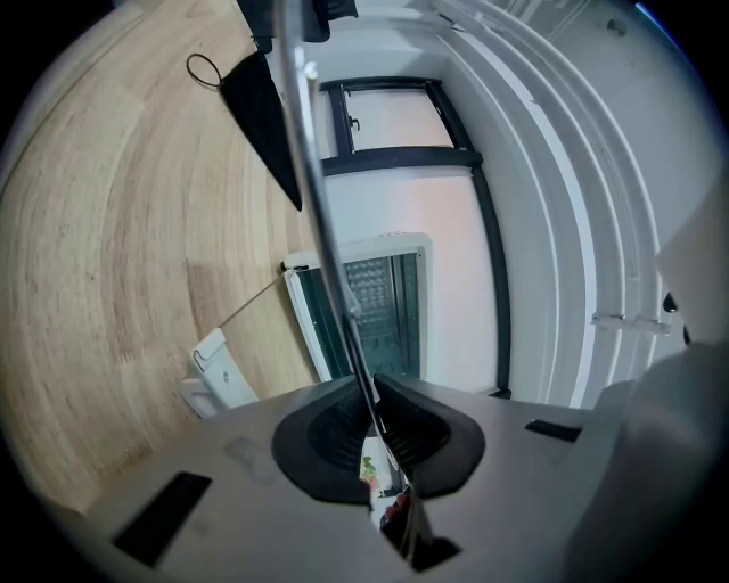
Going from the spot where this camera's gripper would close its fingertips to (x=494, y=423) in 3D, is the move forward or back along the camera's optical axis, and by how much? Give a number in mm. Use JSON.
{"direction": "back", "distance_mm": 68}

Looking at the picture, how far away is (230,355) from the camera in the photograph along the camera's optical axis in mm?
145

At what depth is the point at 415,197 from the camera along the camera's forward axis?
0.944m

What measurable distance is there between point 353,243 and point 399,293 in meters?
0.273

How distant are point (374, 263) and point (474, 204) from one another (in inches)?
36.93

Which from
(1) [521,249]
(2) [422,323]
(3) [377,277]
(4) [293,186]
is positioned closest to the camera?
(2) [422,323]

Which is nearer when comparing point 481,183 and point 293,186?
point 293,186

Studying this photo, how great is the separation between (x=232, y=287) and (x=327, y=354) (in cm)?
29.8

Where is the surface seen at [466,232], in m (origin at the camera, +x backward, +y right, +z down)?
(-0.960, 0.618, -0.370)

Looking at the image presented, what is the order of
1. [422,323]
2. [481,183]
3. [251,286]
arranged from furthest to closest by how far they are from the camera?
[481,183] > [422,323] > [251,286]

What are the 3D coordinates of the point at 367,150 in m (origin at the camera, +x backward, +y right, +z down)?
(-0.854, 0.000, -0.838)

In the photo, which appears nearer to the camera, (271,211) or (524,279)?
(271,211)

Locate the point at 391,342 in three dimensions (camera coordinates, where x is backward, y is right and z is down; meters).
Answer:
(-0.543, 0.078, 0.162)

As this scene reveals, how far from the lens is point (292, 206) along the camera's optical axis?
36.8 centimetres

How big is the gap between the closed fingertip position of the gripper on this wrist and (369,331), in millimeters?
496

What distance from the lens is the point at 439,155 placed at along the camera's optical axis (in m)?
0.853

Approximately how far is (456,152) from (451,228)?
51.6cm

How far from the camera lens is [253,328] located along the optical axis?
0.635 ft

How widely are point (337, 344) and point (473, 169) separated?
134.2cm

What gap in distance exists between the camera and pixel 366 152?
2.805 feet

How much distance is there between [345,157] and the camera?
85.6 centimetres

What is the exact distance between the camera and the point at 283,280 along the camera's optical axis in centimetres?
29.5

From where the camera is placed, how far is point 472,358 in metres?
0.993

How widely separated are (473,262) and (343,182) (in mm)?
932

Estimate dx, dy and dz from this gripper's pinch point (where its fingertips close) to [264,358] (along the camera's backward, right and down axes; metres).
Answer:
(-0.094, -0.145, 0.035)

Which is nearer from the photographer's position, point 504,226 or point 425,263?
point 425,263

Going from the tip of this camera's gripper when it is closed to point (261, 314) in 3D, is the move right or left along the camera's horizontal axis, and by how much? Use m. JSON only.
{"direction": "left", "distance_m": 0.154}
